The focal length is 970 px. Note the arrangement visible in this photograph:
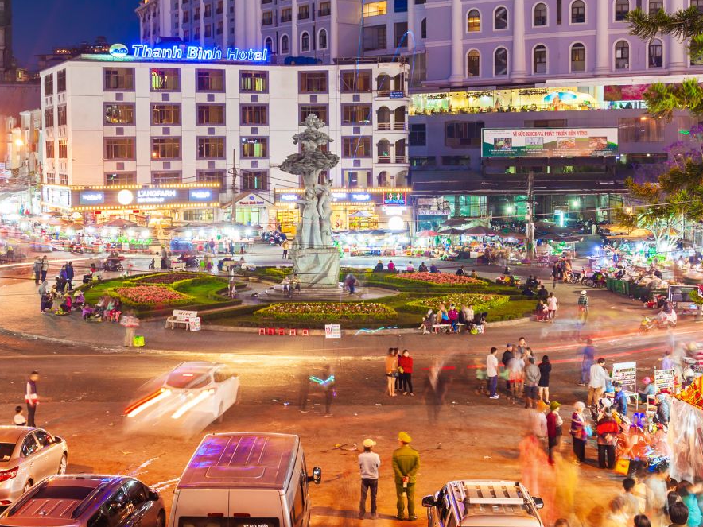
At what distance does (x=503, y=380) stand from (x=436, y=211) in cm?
5400

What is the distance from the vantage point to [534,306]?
3882 cm

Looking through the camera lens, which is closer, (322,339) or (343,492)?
(343,492)

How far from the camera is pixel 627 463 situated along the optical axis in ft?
62.0

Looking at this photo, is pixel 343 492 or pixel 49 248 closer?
pixel 343 492

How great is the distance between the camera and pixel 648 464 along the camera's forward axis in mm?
17961

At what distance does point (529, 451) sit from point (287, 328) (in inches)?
600

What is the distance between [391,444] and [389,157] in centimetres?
5802

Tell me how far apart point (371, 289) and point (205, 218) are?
3261 cm

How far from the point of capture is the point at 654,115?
48.6ft

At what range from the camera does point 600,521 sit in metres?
15.5

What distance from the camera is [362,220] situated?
74.2m

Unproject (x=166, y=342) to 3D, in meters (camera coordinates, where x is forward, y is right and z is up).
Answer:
(32.70, -6.20, -2.62)

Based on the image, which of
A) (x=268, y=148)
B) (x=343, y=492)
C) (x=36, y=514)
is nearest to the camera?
(x=36, y=514)

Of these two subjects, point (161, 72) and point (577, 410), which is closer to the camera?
point (577, 410)

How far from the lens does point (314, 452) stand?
1974cm

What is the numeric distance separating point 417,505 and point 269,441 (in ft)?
12.0

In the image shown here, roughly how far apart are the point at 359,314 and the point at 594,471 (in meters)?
17.6

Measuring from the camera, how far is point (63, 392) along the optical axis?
25427mm

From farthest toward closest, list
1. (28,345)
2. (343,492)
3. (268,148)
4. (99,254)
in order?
(268,148)
(99,254)
(28,345)
(343,492)

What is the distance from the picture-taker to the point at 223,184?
243 ft

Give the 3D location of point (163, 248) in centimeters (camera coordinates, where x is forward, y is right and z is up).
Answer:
(6076, -1179, 97)

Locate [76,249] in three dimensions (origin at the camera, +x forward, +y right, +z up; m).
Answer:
(64.22, -18.23, 0.97)
